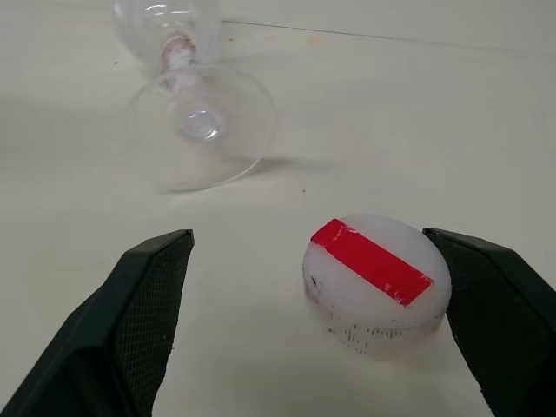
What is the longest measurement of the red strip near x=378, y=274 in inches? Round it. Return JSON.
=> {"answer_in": 1}
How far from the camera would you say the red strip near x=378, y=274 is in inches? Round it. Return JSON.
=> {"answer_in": 3}
